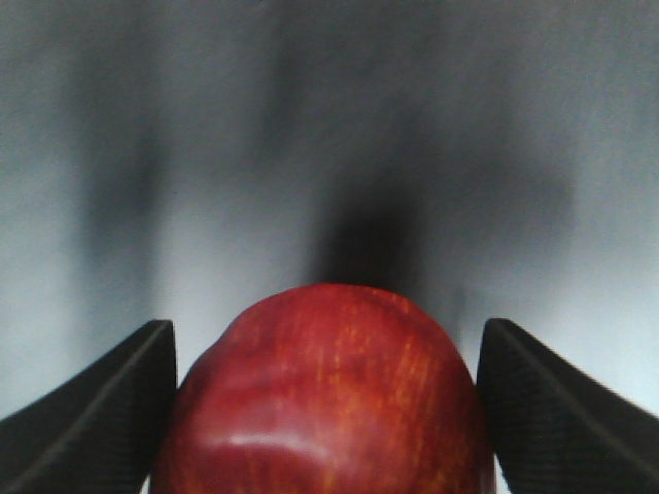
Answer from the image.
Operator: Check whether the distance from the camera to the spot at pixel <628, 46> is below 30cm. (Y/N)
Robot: Y
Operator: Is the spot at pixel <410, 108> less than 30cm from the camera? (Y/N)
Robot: Y
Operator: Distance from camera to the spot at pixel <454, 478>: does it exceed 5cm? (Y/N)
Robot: Y
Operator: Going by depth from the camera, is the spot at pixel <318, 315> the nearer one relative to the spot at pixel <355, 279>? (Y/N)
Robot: Y
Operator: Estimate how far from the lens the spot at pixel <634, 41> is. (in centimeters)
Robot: 14.4cm
